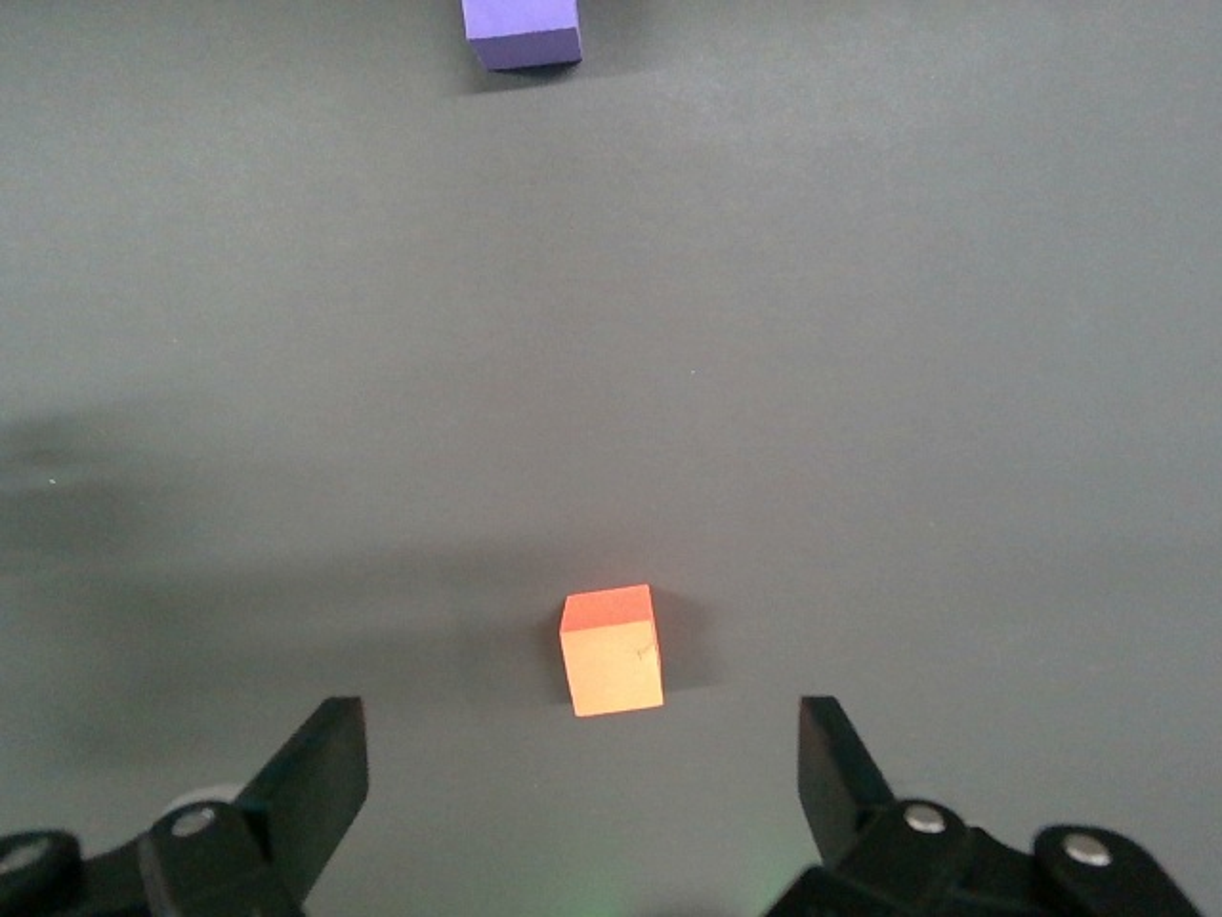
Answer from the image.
Q1. Considering only width, is the orange block at column 611, row 650 too wide to pass between fingers opened to 10 cm? Return a boolean.
A1. false

Q2. For reaching the purple block at column 520, row 29, does the orange block at column 611, row 650 go up or down in the picture?
A2. up

